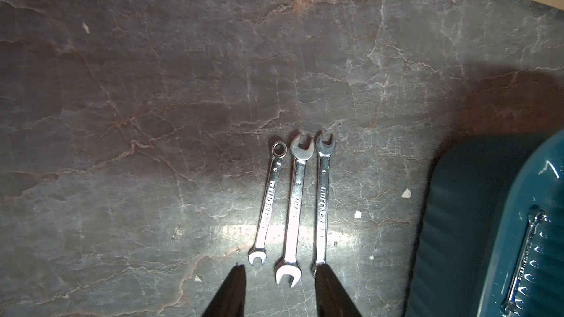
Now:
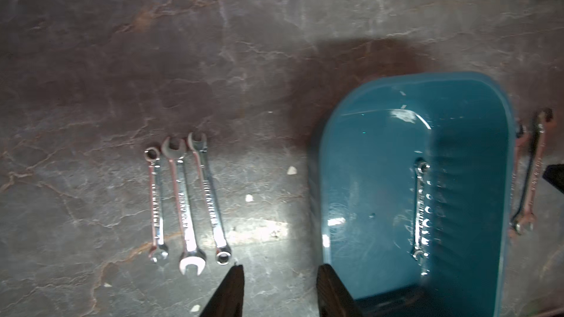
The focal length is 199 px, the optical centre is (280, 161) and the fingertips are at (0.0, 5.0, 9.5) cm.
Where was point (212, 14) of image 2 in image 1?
[372, 10]
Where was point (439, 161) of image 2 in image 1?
[559, 213]
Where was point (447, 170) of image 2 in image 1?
out of view
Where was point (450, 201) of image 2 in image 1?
[562, 259]
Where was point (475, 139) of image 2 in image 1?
out of view
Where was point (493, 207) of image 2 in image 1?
out of view
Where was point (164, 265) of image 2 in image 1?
[258, 268]
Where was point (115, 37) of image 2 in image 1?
[270, 16]
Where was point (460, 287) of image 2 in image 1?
out of view
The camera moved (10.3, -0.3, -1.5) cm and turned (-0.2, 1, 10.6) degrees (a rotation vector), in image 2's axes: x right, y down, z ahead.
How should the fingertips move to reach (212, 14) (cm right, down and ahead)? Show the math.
Match in image 1: (372, 10)
Lens distortion: small
Without the rotation = (372, 10) rotated by (0.2, -1, -10.6) degrees = (339, -4)
Disparity in x = 339 − 212 = 127 px
Pixels from centre = 339 − 280 = 59 px
Depth = (focal length × move right − pixels from centre × move ahead) / disparity = (199 × 10.3 − 59 × (-1.5)) / 127 = (2049.7 − (-88.5)) / 127 = 2138.2 / 127 = 16.8 cm
Right of the camera ≈ -5.8 cm
Down from the camera ≈ -11.6 cm
From the fingertips = (right, down, depth) − fingertips = (-5.8, -11.6, 16.8) − (0.0, 5.0, 9.5) = (-5.8, -16.6, 7.3) cm
Between the fingers? no
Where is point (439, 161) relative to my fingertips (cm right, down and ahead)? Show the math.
Match in image 1: (559, 213)
Lens distortion: small
Without the rotation = (559, 213) rotated by (0.2, -1, -10.6) degrees = (553, 160)
Disparity in x = 553 − 439 = 114 px
Pixels from centre = 553 − 280 = 273 px
Depth = (focal length × move right − pixels from centre × move ahead) / disparity = (199 × 10.3 − 273 × (-1.5)) / 114 = (2049.7 − (-409.5)) / 114 = 2459.2 / 114 = 21.6 cm
Right of the camera = (x − centre x) × depth / focal length = (439 − 280) × 21.6 / 199 = 17.3 cm
Down from the camera = (y − centre y) × depth / focal length = (161 − 161) × 21.6 / 199 = 0.0 cm
From the fingertips = (right, down, depth) − fingertips = (17.3, 0.0, 21.6) − (0.0, 5.0, 9.5) = (17.3, -5.0, 12.1) cm
Between the fingers? no
